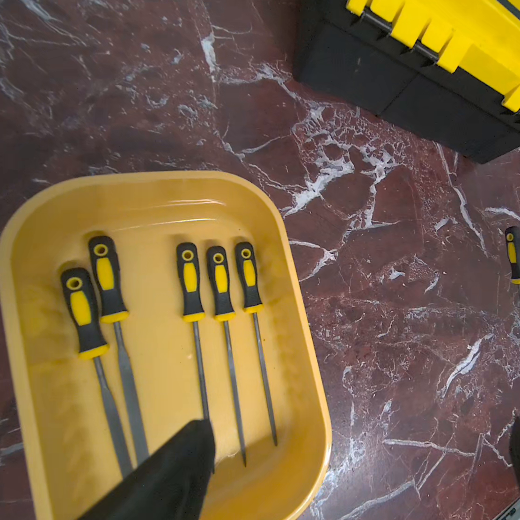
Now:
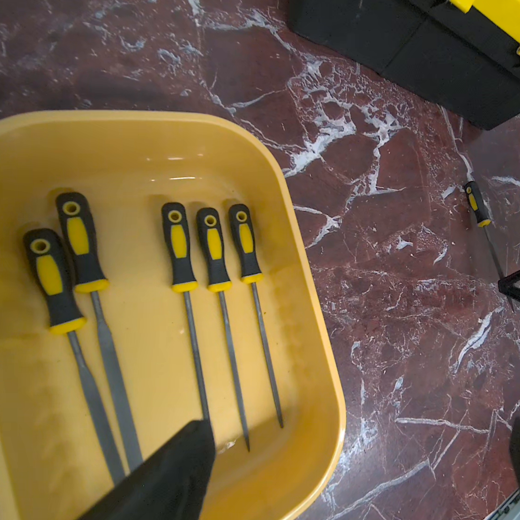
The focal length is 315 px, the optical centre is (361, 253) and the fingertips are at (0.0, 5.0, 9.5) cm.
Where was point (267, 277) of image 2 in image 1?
[267, 308]
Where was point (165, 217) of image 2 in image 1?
[179, 256]
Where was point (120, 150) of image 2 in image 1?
[144, 200]
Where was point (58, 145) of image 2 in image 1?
[94, 200]
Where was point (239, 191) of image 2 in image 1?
[245, 229]
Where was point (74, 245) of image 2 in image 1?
[102, 282]
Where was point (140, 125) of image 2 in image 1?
[162, 182]
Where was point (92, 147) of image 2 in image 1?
[121, 199]
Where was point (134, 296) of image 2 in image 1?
[149, 324]
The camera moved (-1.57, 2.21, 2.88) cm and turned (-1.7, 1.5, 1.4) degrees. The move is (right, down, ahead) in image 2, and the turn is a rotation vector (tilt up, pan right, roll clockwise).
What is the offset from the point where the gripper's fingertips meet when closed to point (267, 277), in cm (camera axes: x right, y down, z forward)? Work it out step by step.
In image 1: (267, 308)
Lens distortion: small, but non-square pixels can throw off triangulation
Depth by eye ~ 26.4 cm
Right of the camera = (x - centre x) * depth / focal length = (267 - 361) * 26.4 / 315 = -7.9 cm
Down from the camera = (y - centre y) * depth / focal length = (277 - 253) * 26.4 / 315 = 2.0 cm
Offset = (right, down, depth) - fingertips = (-7.9, 2.0, 26.4) - (0.0, 5.0, 9.5) = (-7.9, -3.0, 16.9) cm
If I closed now, would that point be between the fingertips? no
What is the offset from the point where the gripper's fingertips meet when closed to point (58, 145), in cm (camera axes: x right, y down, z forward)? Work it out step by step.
In image 1: (94, 200)
Lens distortion: small
Corrected for the turn = (94, 200) rotated by (1.7, -1.5, -1.4) degrees = (77, 196)
Disparity in y = 196 - 145 = 51 px
Pixels from centre = 196 - 253 = -57 px
Depth = (focal length * move down - pixels from centre * move ahead) / disparity = (315 * 2.21 - (-57) * 2.88) / 51 = (696.15 - (-164.16)) / 51 = 860.31 / 51 = 16.9 cm
Right of the camera ~ -16.3 cm
Down from the camera ~ -5.4 cm
Offset = (right, down, depth) - fingertips = (-16.3, -5.4, 16.9) - (0.0, 5.0, 9.5) = (-16.3, -10.4, 7.4) cm
If I closed now, would that point be between the fingertips? no
